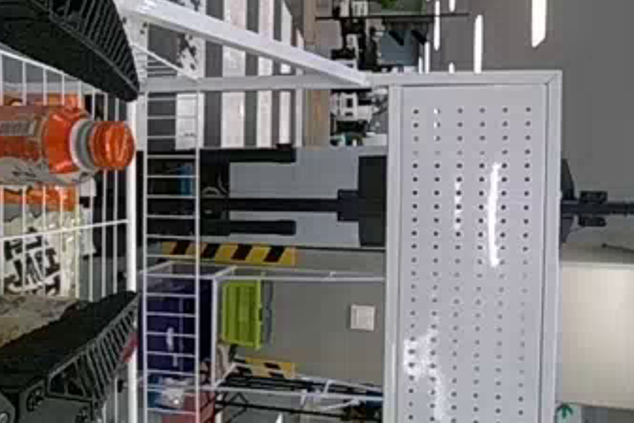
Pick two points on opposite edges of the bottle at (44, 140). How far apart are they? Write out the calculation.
Real size ≈ 5.8 cm
Opposite edges: (42, 106), (47, 183)
Size in pixels = √((47 − 42)² + (183 − 106)²) = 77 px
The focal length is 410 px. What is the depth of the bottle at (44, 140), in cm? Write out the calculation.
Distance = focal length × real size / size in pixels = 410 × 5.8 / 77 = 30.9 cm
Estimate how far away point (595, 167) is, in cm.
265.9
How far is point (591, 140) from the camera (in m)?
2.74
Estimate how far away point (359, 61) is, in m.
8.19
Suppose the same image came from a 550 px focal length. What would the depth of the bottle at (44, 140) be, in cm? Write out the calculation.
Distance = focal length × real size / size in pixels = 550 × 5.8 / 77 = 41.4 cm
